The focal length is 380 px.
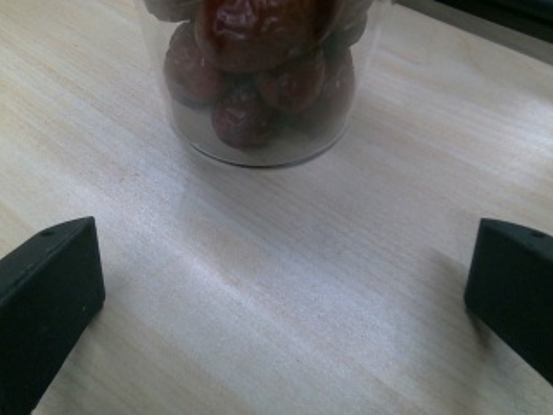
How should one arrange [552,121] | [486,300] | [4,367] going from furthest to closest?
[552,121] → [486,300] → [4,367]

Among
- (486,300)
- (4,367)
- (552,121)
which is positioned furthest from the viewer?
(552,121)

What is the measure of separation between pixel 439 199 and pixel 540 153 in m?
0.039

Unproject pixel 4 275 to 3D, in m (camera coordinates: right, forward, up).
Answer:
(-0.044, 0.057, -0.011)

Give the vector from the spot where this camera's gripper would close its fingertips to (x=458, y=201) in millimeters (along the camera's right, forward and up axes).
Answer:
(52, 1, 8)

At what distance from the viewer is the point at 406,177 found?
116mm

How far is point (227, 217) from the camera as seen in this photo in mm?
106

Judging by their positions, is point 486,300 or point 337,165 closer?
point 486,300

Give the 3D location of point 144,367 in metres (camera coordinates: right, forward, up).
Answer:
(-0.031, 0.087, -0.038)

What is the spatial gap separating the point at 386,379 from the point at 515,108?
0.101 m

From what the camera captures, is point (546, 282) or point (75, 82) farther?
point (75, 82)

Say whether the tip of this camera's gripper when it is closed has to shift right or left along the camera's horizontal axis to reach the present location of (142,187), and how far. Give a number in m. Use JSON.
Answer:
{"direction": "left", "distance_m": 0.040}

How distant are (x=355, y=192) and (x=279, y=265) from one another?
0.032 meters

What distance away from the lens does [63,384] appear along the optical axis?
0.274 ft

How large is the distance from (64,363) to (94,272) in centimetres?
2.8

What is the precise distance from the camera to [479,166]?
12.0cm

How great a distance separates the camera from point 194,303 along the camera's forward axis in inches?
3.72

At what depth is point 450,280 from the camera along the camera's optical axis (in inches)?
4.02

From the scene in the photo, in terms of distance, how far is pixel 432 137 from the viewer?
0.124m

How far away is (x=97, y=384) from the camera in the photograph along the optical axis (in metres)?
0.084

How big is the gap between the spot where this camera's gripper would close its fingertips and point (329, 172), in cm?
2.3

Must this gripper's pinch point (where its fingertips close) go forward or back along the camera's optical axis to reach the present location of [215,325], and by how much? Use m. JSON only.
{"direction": "back", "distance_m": 0.020}

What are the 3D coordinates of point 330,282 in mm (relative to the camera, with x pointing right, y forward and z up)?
(14, 100, -20)

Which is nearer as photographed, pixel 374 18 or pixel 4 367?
pixel 4 367

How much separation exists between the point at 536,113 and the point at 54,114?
0.161 m

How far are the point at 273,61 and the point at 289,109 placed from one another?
0.015 m

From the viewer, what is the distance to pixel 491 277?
0.080 m
